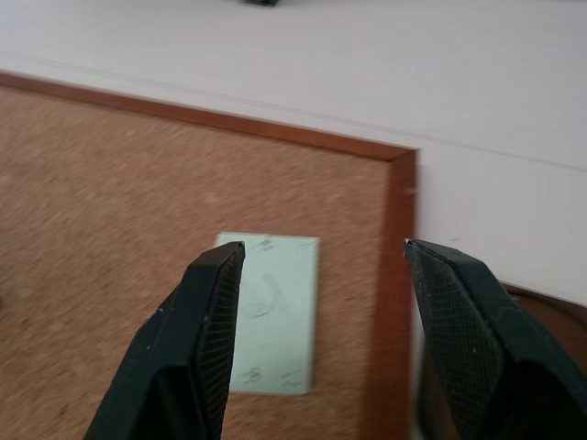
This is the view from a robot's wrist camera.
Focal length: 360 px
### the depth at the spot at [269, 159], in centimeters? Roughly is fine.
23

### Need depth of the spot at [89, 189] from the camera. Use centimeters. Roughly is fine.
20

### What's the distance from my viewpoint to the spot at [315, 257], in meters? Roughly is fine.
0.18

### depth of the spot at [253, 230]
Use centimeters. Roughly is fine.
19

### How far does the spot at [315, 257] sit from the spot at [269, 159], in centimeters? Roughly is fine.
8

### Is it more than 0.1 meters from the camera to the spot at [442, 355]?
No.

